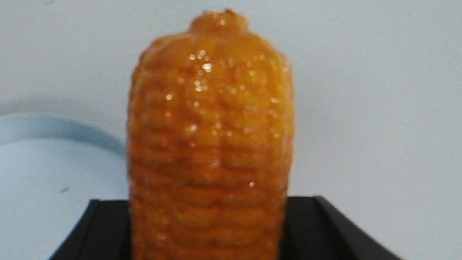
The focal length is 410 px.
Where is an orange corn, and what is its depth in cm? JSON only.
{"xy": [211, 124], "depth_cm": 8.4}
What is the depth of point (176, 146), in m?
0.086
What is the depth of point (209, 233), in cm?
8.6
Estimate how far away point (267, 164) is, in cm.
8.8
